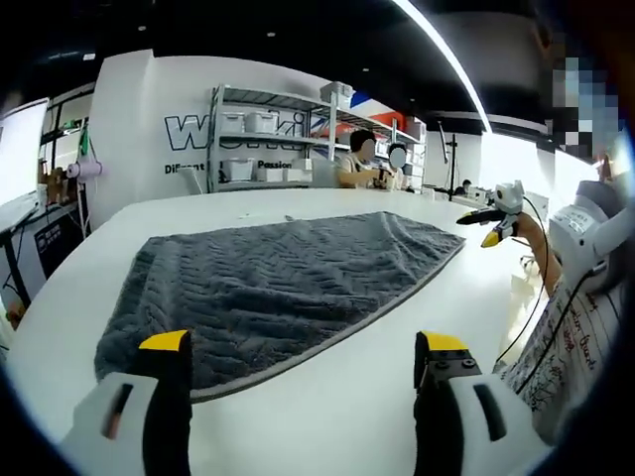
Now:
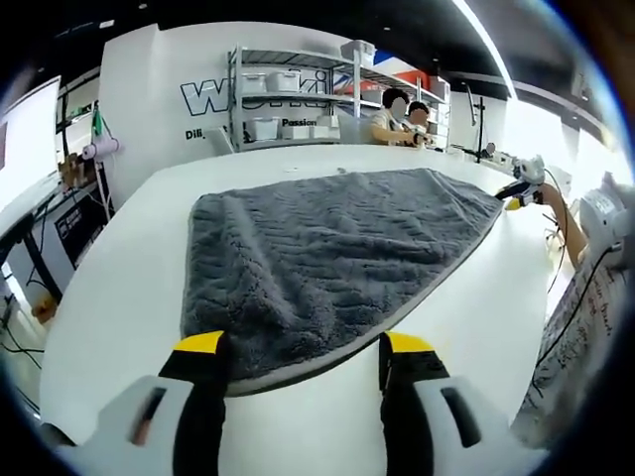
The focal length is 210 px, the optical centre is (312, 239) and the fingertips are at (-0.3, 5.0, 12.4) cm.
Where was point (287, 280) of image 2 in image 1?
[180, 324]
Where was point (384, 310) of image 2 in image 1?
[252, 365]
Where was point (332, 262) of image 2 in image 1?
[226, 312]
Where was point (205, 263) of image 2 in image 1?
[129, 300]
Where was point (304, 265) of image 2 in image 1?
[199, 312]
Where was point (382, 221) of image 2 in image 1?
[299, 273]
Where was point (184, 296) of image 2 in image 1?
[108, 323]
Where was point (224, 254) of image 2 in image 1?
[142, 295]
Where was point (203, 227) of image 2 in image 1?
[139, 268]
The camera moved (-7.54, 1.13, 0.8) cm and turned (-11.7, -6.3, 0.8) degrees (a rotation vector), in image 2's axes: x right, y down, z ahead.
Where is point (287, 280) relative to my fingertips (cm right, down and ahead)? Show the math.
Match in image 1: (180, 324)
Lens distortion: too large to triangulate
Estimated depth ≈ 15.9 cm
Right of the camera = (x - centre x) · depth / focal length = (287 - 312) · 15.9 / 210 = -1.9 cm
Down from the camera = (y - centre y) · depth / focal length = (280 - 239) · 15.9 / 210 = 3.1 cm
From the fingertips = (right, down, depth) - fingertips = (-1.9, 3.1, 15.9) - (-0.3, 5.0, 12.4) = (-1.6, -1.9, 3.5) cm
Between the fingers? no
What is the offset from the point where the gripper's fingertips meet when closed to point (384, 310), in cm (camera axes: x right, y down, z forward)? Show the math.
Match in image 1: (252, 365)
Lens distortion: too large to triangulate
Estimated depth ≈ 13.5 cm
Right of the camera ≈ 5.1 cm
Down from the camera ≈ 5.0 cm
From the fingertips = (right, down, depth) - fingertips = (5.1, 5.0, 13.5) - (-0.3, 5.0, 12.4) = (5.4, 0.0, 1.1) cm
Between the fingers? no
